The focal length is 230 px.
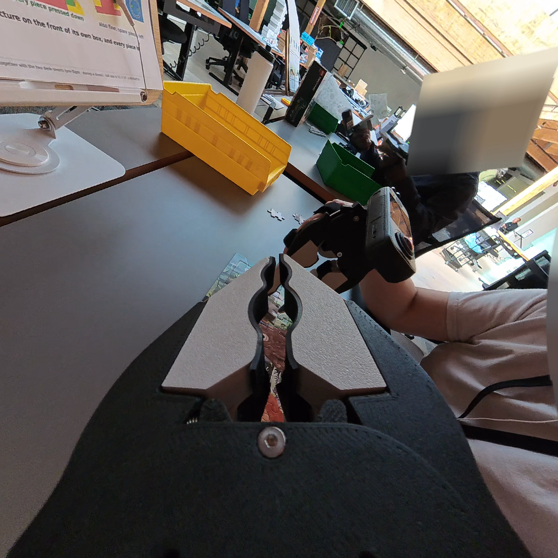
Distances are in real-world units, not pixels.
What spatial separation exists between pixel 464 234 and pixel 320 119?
3.635 feet

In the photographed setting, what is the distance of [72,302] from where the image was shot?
0.26m

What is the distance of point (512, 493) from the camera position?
275 millimetres

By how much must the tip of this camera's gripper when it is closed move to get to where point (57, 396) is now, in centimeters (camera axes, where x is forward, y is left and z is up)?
(5.4, 19.5, -11.8)

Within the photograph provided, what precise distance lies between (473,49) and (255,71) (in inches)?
270.16

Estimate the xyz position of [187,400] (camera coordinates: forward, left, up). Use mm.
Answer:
(62, 24, -32)

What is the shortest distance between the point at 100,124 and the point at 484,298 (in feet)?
2.64

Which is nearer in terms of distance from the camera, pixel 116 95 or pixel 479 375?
pixel 116 95

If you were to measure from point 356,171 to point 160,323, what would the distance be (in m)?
0.84

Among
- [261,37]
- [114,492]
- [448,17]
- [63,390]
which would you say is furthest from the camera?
[448,17]

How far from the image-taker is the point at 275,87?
13.914 feet

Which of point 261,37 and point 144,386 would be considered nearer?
point 144,386

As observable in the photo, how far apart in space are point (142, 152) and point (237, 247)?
28.0 centimetres

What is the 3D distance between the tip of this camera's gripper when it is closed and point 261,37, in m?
5.12

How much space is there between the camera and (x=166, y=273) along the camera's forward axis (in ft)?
1.11

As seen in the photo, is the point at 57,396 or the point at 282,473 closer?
the point at 282,473

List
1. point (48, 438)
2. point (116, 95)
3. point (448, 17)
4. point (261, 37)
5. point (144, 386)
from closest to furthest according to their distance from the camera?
1. point (144, 386)
2. point (48, 438)
3. point (116, 95)
4. point (261, 37)
5. point (448, 17)

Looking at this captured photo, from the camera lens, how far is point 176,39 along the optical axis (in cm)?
226.7

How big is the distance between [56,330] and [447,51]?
7.78 meters

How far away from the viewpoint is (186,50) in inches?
98.57

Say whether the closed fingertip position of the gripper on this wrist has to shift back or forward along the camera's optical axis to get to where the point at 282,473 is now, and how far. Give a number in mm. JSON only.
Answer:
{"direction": "back", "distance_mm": 107}

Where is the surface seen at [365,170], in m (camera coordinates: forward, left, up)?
(1.069, -0.395, 0.495)

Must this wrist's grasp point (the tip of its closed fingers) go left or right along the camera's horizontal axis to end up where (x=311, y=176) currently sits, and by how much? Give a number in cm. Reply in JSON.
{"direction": "right", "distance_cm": 12.2}

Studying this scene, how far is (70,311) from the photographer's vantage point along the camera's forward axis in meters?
0.25

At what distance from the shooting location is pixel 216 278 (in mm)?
377

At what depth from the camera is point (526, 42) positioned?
157.82 inches

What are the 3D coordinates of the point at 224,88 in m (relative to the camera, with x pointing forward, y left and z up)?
(3.635, 0.842, 2.954)
